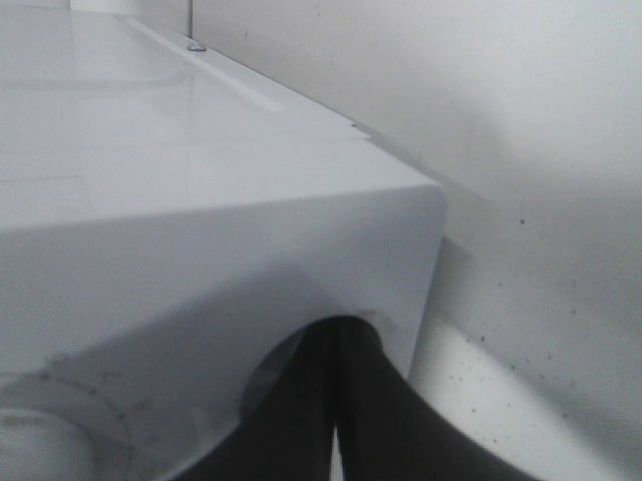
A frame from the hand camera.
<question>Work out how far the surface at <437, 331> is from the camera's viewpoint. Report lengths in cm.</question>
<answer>13.5</answer>
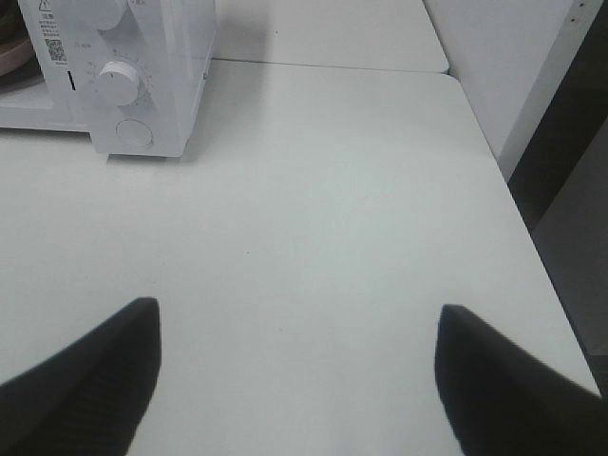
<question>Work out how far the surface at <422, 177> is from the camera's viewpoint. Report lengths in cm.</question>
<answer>52.8</answer>
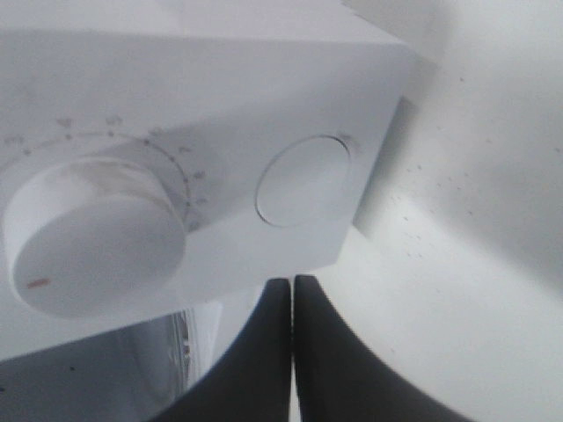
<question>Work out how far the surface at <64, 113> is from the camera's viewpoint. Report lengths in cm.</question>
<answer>8.7</answer>
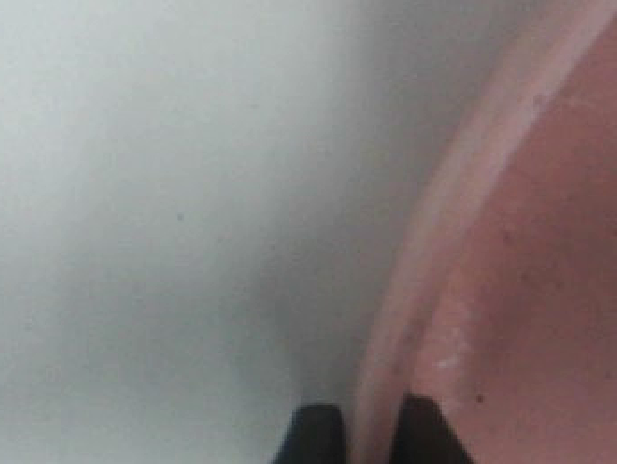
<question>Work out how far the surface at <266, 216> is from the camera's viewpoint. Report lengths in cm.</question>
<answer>10.9</answer>
